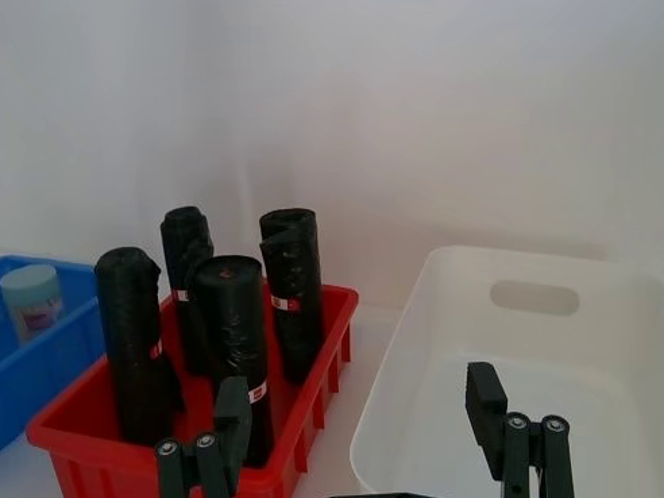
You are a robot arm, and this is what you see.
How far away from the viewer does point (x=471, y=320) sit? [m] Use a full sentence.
Along the camera's viewing axis, point (x=471, y=320) is 0.512 meters out.
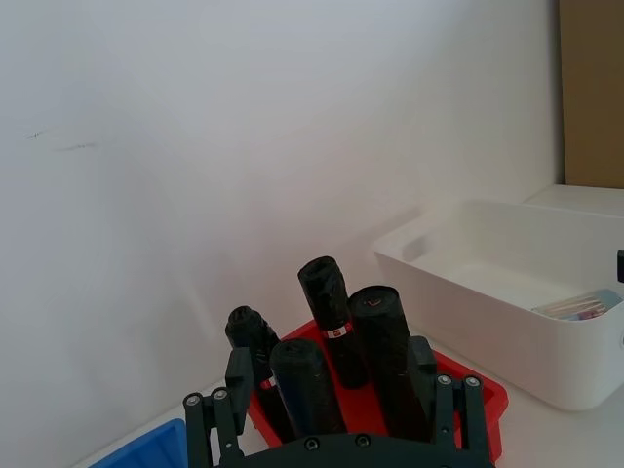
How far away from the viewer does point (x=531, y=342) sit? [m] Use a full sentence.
Along the camera's viewing axis, point (x=531, y=342) is 0.336 meters out.
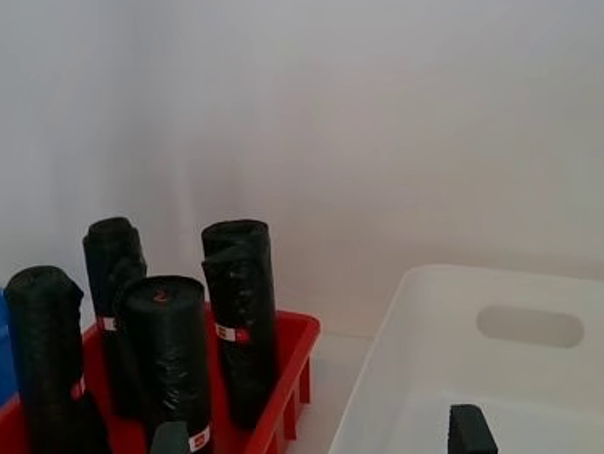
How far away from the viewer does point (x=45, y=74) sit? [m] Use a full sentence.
Along the camera's viewing axis, point (x=45, y=74) is 0.611 meters out.
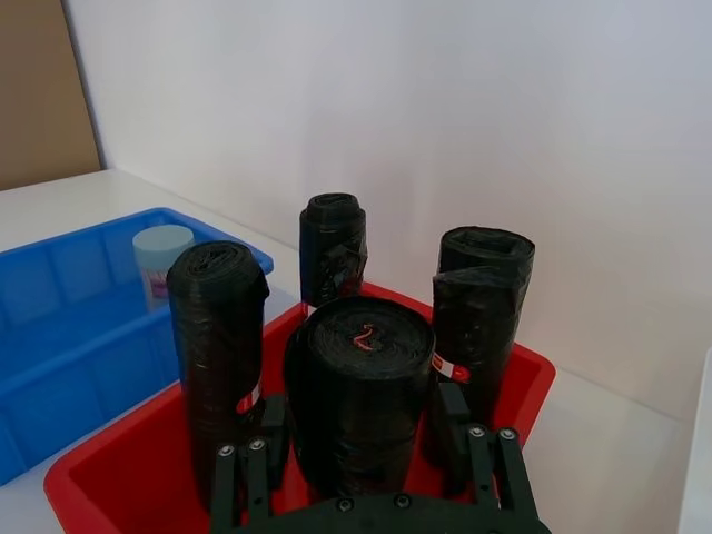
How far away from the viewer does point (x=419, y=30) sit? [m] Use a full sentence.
Along the camera's viewing axis, point (x=419, y=30) is 0.353 meters out.
